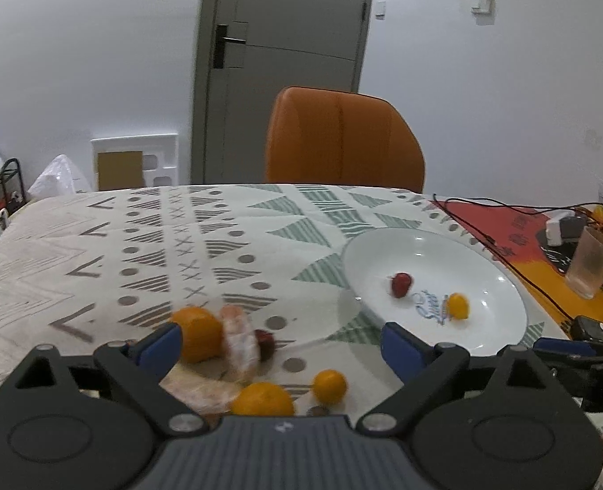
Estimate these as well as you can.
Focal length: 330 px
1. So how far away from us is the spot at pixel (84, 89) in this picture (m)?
about 1.21 metres
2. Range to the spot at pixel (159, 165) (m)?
about 1.53 metres
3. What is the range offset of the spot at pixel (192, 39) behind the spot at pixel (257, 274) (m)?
about 0.96 metres
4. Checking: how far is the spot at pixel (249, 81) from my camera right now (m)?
about 1.48 metres
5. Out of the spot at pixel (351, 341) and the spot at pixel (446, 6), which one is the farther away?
the spot at pixel (446, 6)
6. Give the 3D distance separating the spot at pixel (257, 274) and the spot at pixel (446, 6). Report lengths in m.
about 1.31 metres
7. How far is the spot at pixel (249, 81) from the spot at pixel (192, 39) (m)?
about 0.36 metres
